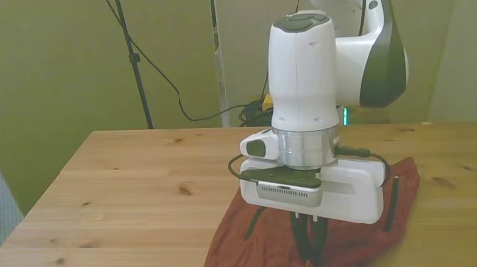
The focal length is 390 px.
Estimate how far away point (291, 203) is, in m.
0.54
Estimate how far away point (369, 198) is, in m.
0.48
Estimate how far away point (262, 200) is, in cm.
56.1
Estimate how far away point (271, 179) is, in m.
0.55
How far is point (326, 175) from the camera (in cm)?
49.7
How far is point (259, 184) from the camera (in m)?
0.55
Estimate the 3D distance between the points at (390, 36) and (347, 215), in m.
0.24
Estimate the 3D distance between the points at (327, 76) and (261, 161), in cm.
14.7
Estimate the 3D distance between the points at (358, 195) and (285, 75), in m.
0.17
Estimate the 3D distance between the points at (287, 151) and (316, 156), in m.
0.04
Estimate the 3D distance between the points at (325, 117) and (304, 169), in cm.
7.4
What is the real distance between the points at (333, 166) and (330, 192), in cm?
3.6
